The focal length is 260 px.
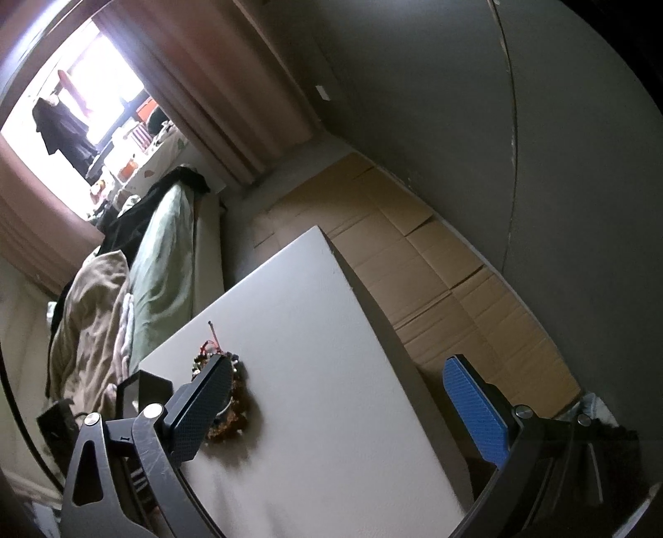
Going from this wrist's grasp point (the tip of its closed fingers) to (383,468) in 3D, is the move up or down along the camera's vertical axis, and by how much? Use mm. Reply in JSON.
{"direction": "down", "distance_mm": 99}

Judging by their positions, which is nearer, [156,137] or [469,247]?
[469,247]

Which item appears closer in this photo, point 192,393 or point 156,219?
point 192,393

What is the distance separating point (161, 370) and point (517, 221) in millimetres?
702

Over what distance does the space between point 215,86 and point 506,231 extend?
1468 millimetres

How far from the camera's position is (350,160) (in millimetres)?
1160

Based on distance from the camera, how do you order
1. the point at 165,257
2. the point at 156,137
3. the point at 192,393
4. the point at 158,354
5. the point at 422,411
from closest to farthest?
1. the point at 192,393
2. the point at 422,411
3. the point at 158,354
4. the point at 165,257
5. the point at 156,137

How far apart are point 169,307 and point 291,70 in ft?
4.408

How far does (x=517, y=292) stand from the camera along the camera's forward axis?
1.774 feet

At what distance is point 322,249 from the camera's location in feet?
0.941

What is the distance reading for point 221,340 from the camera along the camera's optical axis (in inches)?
11.68

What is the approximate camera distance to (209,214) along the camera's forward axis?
46.01 inches

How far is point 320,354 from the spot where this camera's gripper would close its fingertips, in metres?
0.101

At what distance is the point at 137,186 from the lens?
3.918 ft

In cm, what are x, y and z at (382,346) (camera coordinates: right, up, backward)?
(3.9, -5.1, -20.5)

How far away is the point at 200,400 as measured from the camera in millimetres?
79

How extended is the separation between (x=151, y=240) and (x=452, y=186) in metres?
0.957

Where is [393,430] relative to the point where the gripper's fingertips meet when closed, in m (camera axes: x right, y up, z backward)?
(0.042, -0.071, -0.034)

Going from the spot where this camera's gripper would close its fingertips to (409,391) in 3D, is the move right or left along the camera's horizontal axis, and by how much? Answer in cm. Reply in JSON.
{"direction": "right", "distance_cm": 6.2}

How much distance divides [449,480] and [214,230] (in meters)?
1.267

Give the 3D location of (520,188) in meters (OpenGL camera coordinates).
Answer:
(0.327, 0.170, -0.340)

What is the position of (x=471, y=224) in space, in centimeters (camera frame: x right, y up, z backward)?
(36.6, 16.4, -60.3)

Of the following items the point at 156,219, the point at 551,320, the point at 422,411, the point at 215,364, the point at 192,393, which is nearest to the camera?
the point at 192,393

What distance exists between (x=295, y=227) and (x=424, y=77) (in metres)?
0.816

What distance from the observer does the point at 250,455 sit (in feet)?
0.664

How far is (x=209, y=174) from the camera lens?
136.2 centimetres

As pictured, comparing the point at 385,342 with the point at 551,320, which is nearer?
the point at 385,342
